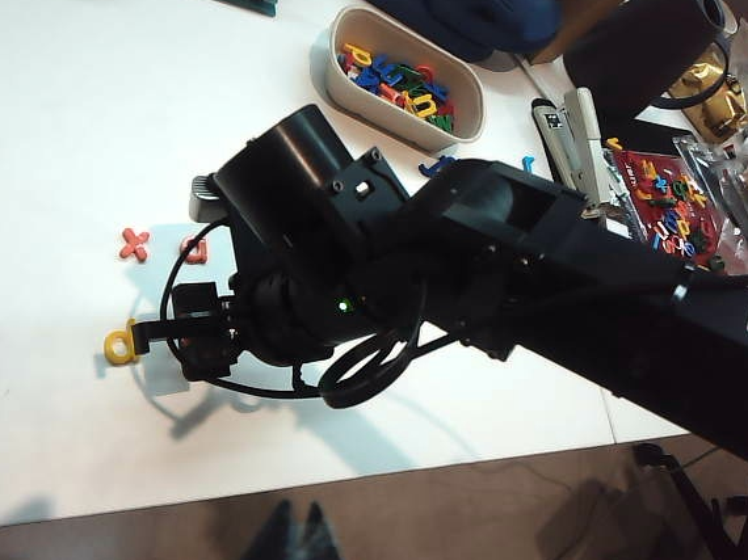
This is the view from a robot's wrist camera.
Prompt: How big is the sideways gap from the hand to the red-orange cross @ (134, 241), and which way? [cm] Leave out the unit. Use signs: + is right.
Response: -16.7

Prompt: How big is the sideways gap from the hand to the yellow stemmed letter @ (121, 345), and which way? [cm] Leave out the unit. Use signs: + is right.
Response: -16.6

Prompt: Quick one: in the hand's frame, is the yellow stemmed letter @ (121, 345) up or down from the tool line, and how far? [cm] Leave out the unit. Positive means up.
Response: -17.1

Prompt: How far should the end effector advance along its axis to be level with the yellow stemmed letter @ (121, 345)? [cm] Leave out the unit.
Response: 29.6

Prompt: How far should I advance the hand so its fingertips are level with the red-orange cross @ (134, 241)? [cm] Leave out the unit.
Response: 35.8

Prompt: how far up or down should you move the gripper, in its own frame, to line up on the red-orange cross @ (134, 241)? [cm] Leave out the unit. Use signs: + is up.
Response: -11.6

